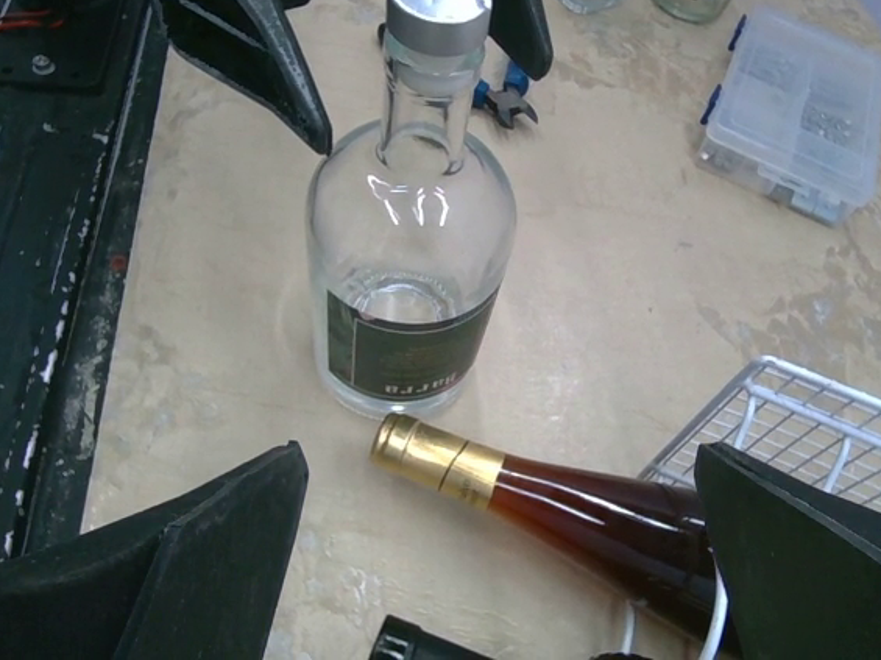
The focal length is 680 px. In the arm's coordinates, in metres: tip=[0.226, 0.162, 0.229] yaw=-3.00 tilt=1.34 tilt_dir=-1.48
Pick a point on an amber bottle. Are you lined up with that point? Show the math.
Amber bottle: at (624, 523)
Spot straight below the gripper: (406, 623)
Gap right in the picture ≈ 0.091 m
Gap up in the picture ≈ 0.036 m
Picture right, in the arm's axes = (cos(yaw), sin(yaw)) = (cos(-3.00), sin(-3.00)) = (-0.990, -0.141)
Picture up, in the arm's axes = (-sin(yaw), cos(yaw)) = (0.141, -0.990)
Move = gap right × picture right + gap up × picture up = 0.091 × (-0.990, -0.141) + 0.036 × (0.141, -0.990) = (-0.085, -0.048) m
Target = tip + move = (0.226, 0.162) + (-0.085, -0.048) = (0.141, 0.114) m
Length of the move = √((-0.085)² + (-0.048)²) = 0.098 m
Lined up (within 0.02 m)? 0.098 ≥ 0.02, so no
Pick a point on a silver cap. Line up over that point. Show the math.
Silver cap: at (437, 19)
Spot straight below the gripper: (406, 623)
Gap right in the picture ≈ -0.023 m, after correcting for the viewing angle (in raw pixels, the point is right of the landing spot)
Gap up in the picture ≈ 0.129 m
Picture right, in the arm's axes = (cos(yaw), sin(yaw)) = (cos(-3.00), sin(-3.00)) = (-0.990, -0.141)
Picture up, in the arm's axes = (-sin(yaw), cos(yaw)) = (0.141, -0.990)
Move = gap right × picture right + gap up × picture up = -0.023 × (-0.990, -0.141) + 0.129 × (0.141, -0.990) = (0.041, -0.124) m
Target = tip + move = (0.226, 0.162) + (0.041, -0.124) = (0.267, 0.038) m
Length of the move = √(0.041² + (-0.124)²) = 0.131 m
Already lined up (within 0.02 m)? 0.131 ≥ 0.02, so no
